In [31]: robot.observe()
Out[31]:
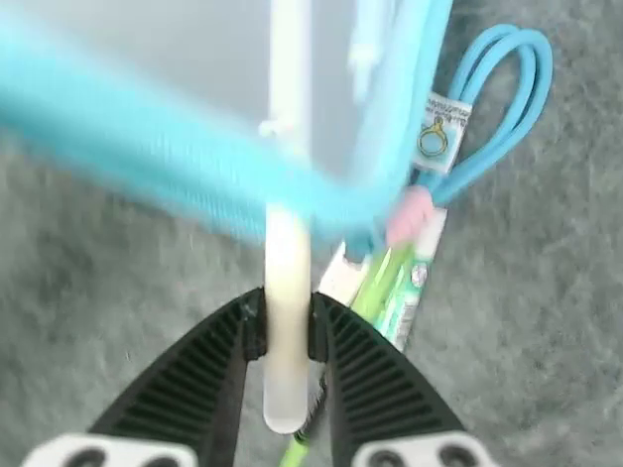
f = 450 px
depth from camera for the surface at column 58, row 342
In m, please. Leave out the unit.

0.21

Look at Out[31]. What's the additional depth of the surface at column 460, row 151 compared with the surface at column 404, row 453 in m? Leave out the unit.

0.13

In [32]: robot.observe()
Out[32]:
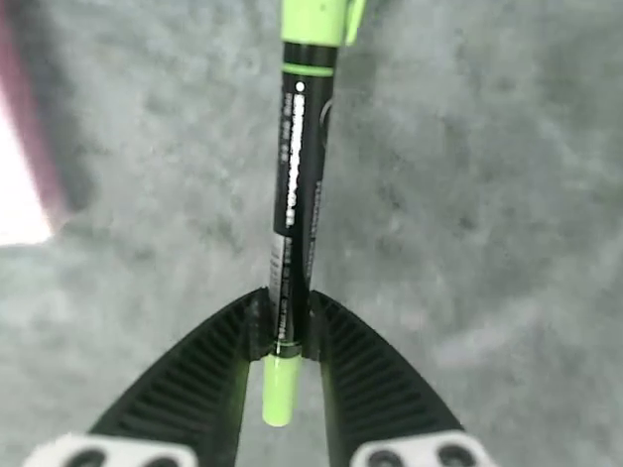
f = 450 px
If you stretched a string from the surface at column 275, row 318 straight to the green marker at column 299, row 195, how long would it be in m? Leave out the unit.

0.04

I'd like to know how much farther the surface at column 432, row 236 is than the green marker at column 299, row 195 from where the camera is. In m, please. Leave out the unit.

0.03

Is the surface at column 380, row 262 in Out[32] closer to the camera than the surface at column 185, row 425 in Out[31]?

No.

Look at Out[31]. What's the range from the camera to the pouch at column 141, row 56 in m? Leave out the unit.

0.18

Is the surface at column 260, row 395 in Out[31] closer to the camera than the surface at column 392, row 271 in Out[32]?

No.

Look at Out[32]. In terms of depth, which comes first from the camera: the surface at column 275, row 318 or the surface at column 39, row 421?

surface at column 275, row 318

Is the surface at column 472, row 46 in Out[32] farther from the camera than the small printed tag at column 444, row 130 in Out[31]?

No.

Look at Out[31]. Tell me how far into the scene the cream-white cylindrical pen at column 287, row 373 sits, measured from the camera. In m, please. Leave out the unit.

0.13

